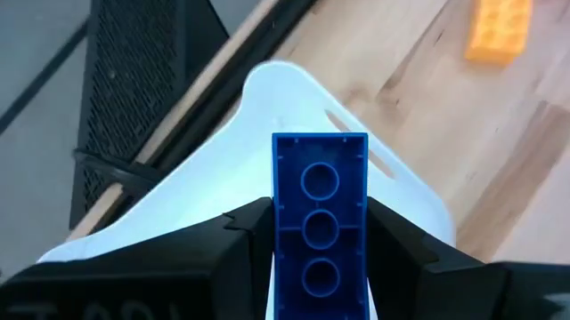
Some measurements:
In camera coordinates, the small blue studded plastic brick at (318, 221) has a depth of 0.095 meters.
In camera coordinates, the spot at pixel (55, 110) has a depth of 1.337 meters.
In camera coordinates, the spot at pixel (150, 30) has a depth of 0.616 meters.
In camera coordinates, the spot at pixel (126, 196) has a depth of 0.238 meters.
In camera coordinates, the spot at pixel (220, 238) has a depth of 0.061 meters.
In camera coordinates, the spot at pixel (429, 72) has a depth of 0.229 meters.
